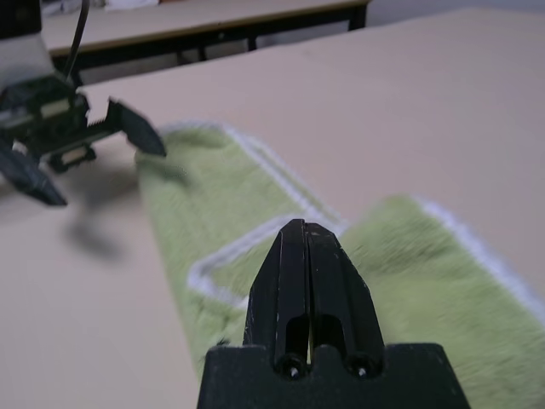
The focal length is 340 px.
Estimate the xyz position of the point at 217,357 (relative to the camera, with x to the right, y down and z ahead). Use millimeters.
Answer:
(-10, 29, 65)

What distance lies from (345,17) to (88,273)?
1125 millimetres

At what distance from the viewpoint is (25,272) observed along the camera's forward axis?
235mm

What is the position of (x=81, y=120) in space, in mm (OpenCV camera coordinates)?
(-150, -69, 269)

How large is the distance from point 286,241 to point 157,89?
0.497m

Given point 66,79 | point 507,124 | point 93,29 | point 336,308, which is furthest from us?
point 93,29

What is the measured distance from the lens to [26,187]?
203 millimetres

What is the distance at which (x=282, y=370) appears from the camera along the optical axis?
0.066 meters

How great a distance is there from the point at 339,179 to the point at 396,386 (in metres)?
0.255

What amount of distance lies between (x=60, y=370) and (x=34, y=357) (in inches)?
0.78

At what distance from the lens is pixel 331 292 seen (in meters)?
0.083

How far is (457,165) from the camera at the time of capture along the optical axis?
31.3cm

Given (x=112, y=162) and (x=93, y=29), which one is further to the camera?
(x=93, y=29)

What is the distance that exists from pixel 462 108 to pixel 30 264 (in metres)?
0.478

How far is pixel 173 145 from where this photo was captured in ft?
1.130

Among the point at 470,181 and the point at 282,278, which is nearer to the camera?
the point at 282,278

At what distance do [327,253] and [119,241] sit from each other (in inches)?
8.06

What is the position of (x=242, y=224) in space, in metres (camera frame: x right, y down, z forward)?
(-0.018, 0.013, 0.245)

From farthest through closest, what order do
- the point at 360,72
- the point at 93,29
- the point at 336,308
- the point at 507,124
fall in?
1. the point at 93,29
2. the point at 360,72
3. the point at 507,124
4. the point at 336,308

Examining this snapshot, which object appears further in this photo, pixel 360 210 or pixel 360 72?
pixel 360 72

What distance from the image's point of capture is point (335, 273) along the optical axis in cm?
8.9

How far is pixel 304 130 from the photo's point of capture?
0.385 metres

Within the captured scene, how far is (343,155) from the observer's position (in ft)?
1.105
